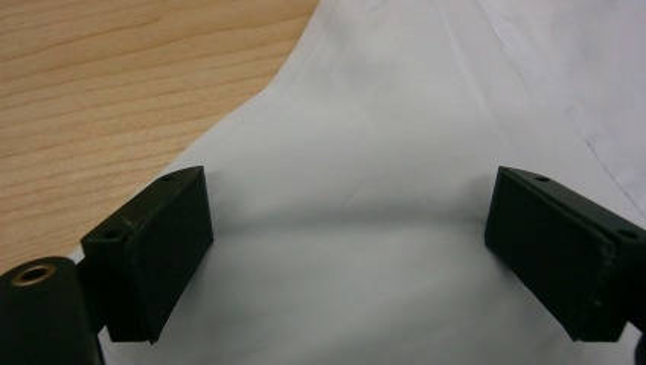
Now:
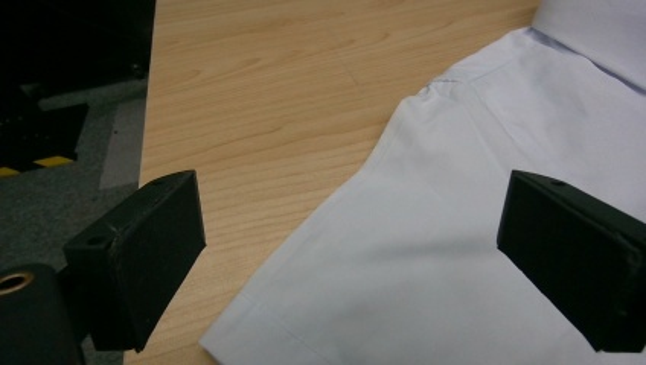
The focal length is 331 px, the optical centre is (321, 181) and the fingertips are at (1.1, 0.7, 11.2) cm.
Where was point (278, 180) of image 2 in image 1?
[143, 101]
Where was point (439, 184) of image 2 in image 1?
[382, 112]
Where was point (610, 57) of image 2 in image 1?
out of view
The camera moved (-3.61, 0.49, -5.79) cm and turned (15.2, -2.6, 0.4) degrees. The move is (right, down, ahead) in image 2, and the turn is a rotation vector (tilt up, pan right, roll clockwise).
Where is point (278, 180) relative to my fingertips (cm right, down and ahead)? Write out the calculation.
Match in image 1: (143, 101)
Lens distortion: small
Corrected for the turn = (143, 101) rotated by (-15.2, 2.6, -0.4) degrees = (166, 192)
Shift in x = 166 - 278 = -112 px
Pixels from centre = 166 - 321 = -155 px
Depth = (focal length * move right - pixels from centre * move ahead) / shift = (331 * (-3.61) - (-155) * (-5.79)) / (-112) = (-1194.91 - 897.45) / (-112) = -2092.36 / (-112) = 18.7 cm
Right of the camera = (x - centre x) * depth / focal length = (278 - 321) * 18.7 / 331 = -2.4 cm
Down from the camera = (y - centre y) * depth / focal length = (180 - 181) * 18.7 / 331 = -0.1 cm
Offset = (right, down, depth) - fingertips = (-2.4, -0.1, 18.7) - (1.1, 0.7, 11.2) = (-3.5, -0.8, 7.5) cm
Between the fingers? no
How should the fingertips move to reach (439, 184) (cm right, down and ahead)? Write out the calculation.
Match in image 1: (382, 112)
Lens distortion: small
Corrected for the turn = (382, 112) rotated by (-15.2, 2.6, -0.4) degrees = (396, 200)
Shift in x = 396 - 439 = -43 px
Pixels from centre = 396 - 321 = 75 px
Depth = (focal length * move right - pixels from centre * move ahead) / shift = (331 * (-3.61) - 75 * (-5.79)) / (-43) = (-1194.91 - (-434.25)) / (-43) = -760.66 / (-43) = 17.7 cm
Right of the camera = (x - centre x) * depth / focal length = (439 - 321) * 17.7 / 331 = 6.3 cm
Down from the camera = (y - centre y) * depth / focal length = (184 - 181) * 17.7 / 331 = 0.2 cm
Offset = (right, down, depth) - fingertips = (6.3, 0.2, 17.7) - (1.1, 0.7, 11.2) = (5.2, -0.5, 6.5) cm
Between the fingers? no
